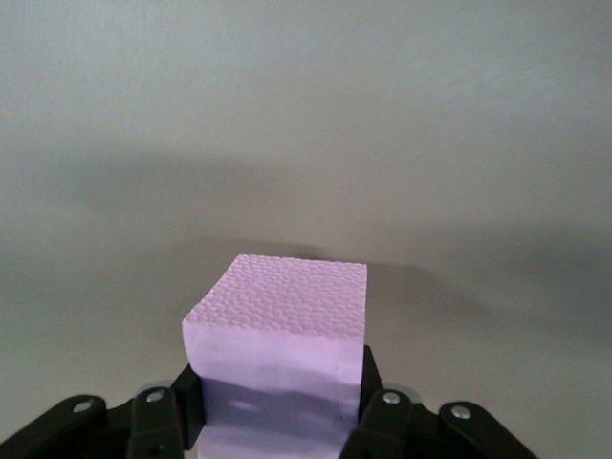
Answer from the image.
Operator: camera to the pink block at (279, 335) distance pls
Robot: Around 11.4 cm.
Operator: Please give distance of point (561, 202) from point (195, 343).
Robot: Around 19.5 cm.
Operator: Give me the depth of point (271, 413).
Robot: Around 12.5 cm.
